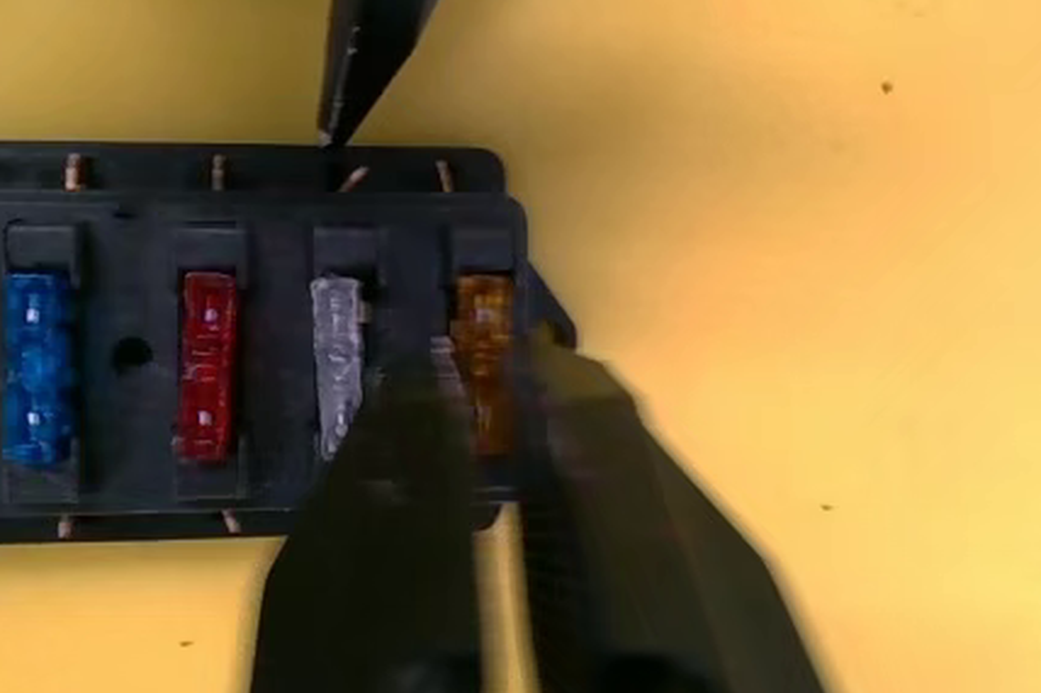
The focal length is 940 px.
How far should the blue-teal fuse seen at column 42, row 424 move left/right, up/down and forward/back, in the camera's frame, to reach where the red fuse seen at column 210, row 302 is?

1.8 cm to the right; 1.4 cm up; 0.4 cm forward

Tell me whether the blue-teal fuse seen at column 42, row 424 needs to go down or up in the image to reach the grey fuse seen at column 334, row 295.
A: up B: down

A

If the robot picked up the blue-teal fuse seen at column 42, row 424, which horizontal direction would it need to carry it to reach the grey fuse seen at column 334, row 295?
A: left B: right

B

